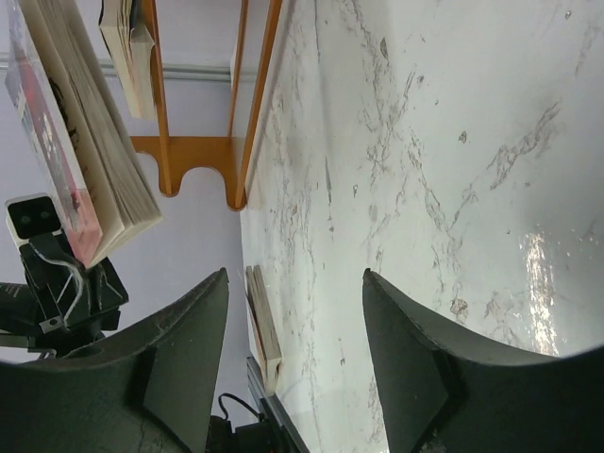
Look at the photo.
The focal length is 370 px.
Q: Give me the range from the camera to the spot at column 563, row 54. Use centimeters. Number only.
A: 12.4
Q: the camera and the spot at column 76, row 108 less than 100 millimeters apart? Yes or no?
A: No
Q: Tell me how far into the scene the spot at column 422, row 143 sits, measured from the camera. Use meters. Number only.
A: 0.202
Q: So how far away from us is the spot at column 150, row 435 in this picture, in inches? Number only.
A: 2.8
